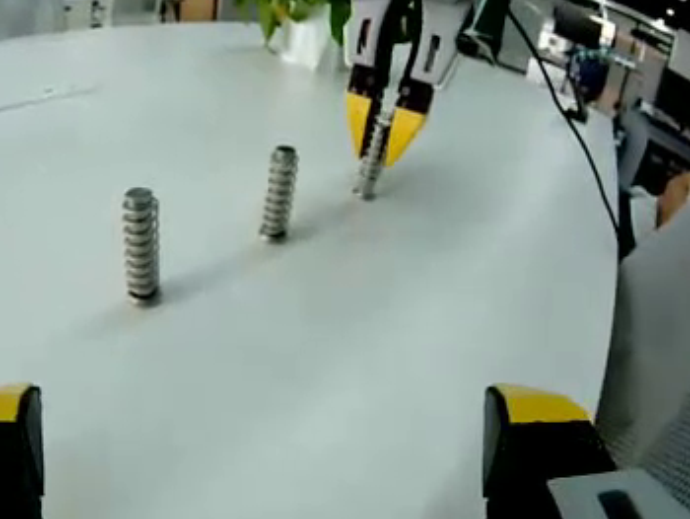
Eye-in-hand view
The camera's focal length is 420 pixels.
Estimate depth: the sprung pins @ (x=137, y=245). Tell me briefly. Its depth is about 16.0 cm.
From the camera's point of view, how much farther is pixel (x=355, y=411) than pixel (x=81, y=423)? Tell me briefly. Pixel (x=355, y=411) is farther by 4.2 cm.
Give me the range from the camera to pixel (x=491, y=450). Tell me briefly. 9.7 cm from the camera.
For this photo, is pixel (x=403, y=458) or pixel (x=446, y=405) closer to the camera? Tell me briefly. Pixel (x=403, y=458) is closer.
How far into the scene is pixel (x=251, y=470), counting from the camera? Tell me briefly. That's 13.2 cm.
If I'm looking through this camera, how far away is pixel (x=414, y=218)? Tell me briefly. 31.1 cm.
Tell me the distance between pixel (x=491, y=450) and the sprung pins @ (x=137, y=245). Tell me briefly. Roughly 15.2 cm.
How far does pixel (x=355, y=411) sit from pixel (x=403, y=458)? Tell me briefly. Looks like 2.9 cm.
